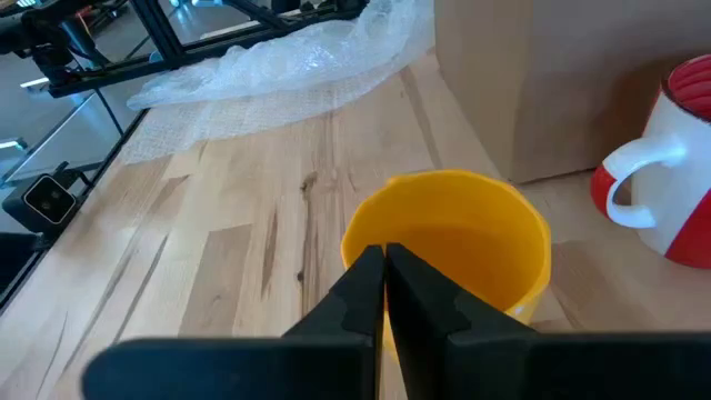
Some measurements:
Q: What's the distance to pixel (627,330) from the camera position, in centimeters?
A: About 21.0 centimetres from the camera.
Q: How far is pixel (67,81) from me, looking through this camera, in centimeters?
A: 74.7 centimetres from the camera.
Q: Would you say pixel (623,307) or pixel (330,231) is farther from the camera?
A: Pixel (330,231), it's more distant.
Q: Let me know the depth of pixel (647,53). Report lengths in centimeters.
A: The camera is 22.5 centimetres from pixel (647,53).
Q: Tell me how far into the scene pixel (603,72) sits, measured from the camera. Report lengths in centimeters.
A: It's roughly 23.3 centimetres from the lens.
